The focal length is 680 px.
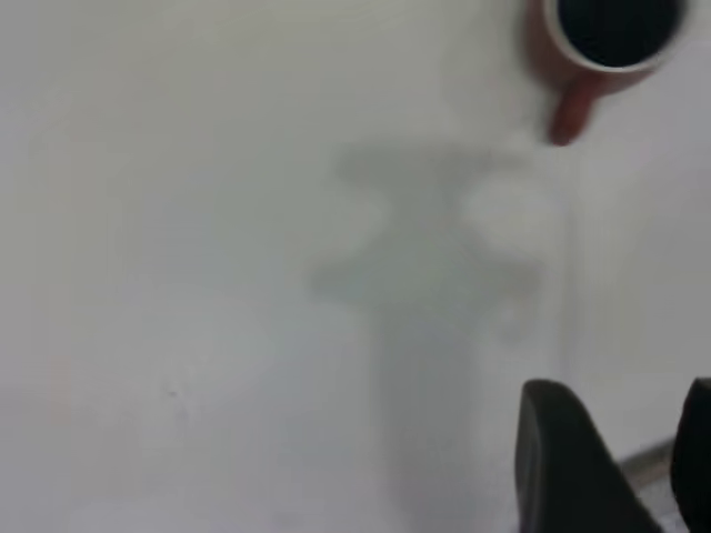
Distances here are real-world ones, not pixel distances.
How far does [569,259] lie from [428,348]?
123 millimetres

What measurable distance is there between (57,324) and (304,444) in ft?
0.725

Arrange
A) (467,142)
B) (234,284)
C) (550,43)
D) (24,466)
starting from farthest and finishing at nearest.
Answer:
1. (24,466)
2. (234,284)
3. (467,142)
4. (550,43)

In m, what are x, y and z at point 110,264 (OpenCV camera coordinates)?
(-0.199, -0.008, 0.540)

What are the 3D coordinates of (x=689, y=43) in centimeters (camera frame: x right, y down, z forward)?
(22.3, -15.8, 47.0)

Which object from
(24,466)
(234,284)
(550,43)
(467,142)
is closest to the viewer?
(550,43)

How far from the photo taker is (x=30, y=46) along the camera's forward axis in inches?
20.74

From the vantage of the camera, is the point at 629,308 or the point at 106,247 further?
the point at 106,247

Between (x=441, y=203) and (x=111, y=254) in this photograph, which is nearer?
(x=441, y=203)

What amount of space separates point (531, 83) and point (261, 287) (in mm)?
249

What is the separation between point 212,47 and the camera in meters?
0.510

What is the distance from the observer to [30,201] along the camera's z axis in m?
0.542

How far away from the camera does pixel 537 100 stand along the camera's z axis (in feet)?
1.595

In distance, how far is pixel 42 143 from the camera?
535 millimetres

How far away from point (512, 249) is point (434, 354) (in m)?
0.098

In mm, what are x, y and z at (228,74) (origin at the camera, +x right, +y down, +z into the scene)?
(-101, -149, 511)

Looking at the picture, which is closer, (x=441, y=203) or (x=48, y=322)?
(x=441, y=203)

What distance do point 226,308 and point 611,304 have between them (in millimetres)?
290

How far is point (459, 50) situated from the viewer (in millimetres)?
488

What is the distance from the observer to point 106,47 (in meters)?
0.520

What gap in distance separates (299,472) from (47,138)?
12.90 inches

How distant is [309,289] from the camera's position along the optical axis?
0.523m

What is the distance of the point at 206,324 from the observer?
0.536m
